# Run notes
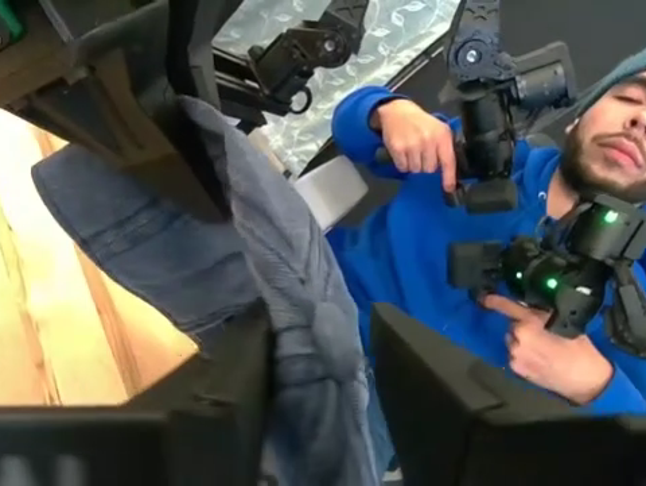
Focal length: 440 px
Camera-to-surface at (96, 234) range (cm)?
13.5 centimeters
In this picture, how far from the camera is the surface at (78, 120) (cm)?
11.9 centimeters
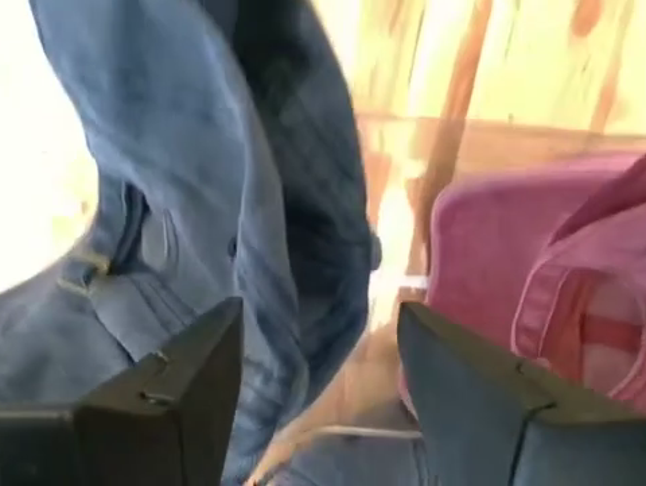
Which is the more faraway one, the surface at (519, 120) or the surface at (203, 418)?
the surface at (519, 120)
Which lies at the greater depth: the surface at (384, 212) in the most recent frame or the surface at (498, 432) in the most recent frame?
the surface at (384, 212) in the most recent frame
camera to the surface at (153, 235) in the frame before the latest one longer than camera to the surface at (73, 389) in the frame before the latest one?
nope
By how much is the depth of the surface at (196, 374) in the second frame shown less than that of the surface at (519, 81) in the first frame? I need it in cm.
54.1 centimeters
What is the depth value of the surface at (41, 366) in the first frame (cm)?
22.0 centimeters
